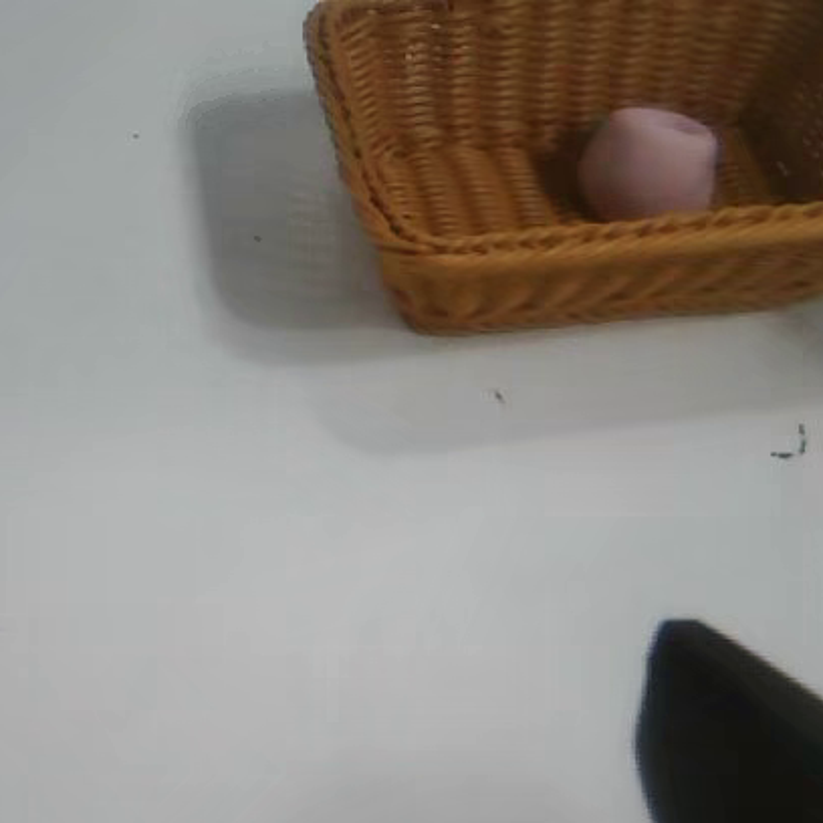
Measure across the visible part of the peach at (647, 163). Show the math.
Actual size ≈ 5.9 cm
Edge pixels: (579, 163), (717, 163)
Size in the image = 717 - 579 = 138 px
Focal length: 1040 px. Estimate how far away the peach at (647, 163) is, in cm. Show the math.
Depth = focal length · actual size / size in the image = 1040 · 5.9 / 138 = 44.5 cm
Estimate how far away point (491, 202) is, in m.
0.483
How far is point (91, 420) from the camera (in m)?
0.409
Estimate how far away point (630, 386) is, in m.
0.425
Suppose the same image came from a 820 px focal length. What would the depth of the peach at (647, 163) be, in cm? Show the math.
Depth = focal length · actual size / size in the image = 820 · 5.9 / 138 = 35.1 cm
